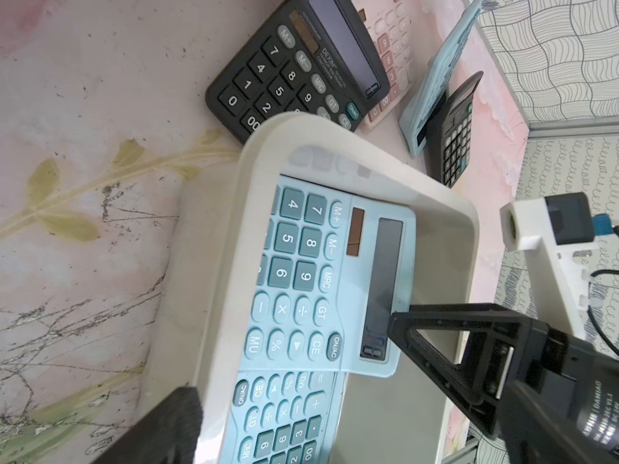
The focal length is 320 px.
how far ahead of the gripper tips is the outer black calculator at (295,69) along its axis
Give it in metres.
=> 0.229
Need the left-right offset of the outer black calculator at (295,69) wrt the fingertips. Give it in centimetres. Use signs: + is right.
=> -4.6
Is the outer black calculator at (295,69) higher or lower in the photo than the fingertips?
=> higher
